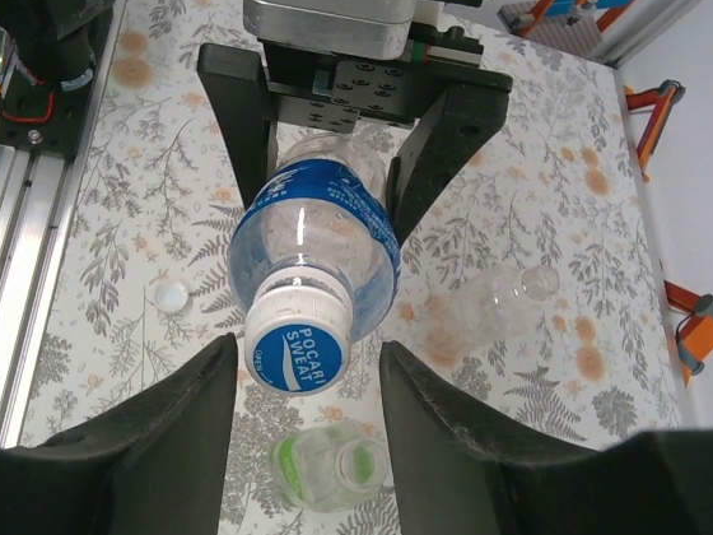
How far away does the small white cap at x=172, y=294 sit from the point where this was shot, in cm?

46.1cm

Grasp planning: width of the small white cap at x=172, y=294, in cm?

3.0cm

